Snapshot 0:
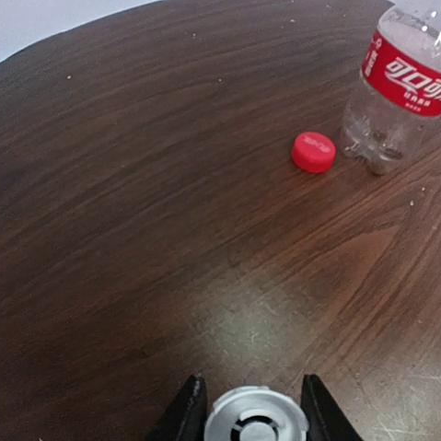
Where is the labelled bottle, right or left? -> right
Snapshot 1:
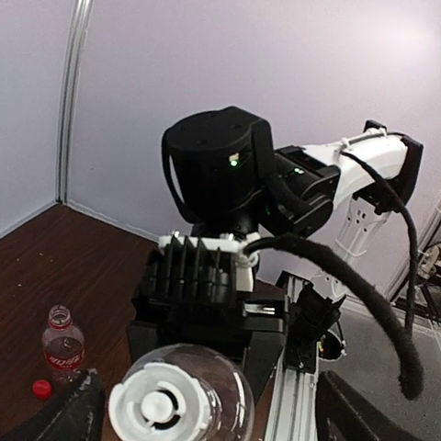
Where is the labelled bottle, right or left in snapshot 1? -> left
